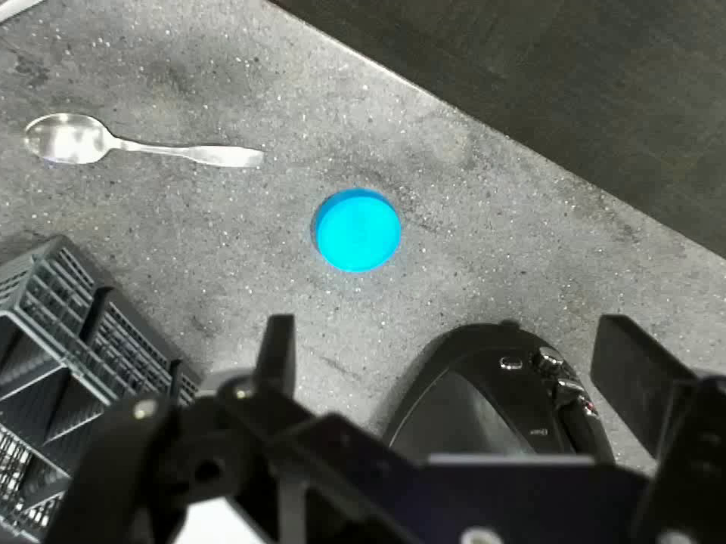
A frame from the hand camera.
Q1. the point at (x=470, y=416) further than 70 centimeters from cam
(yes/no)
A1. No

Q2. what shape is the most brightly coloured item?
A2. round, like a disc

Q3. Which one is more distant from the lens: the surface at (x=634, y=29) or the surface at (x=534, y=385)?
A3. Farther: the surface at (x=634, y=29)

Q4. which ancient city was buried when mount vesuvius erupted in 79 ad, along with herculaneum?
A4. it was pompeii, a roman city near modern naples.

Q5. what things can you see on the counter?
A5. there's a metal spoon, a blue disc, a grey plastic rack or basket and a shiny black appliance.

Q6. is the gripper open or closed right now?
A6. open

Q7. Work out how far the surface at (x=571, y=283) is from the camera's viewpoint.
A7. Roughly 55.9 centimeters from the viewpoint.

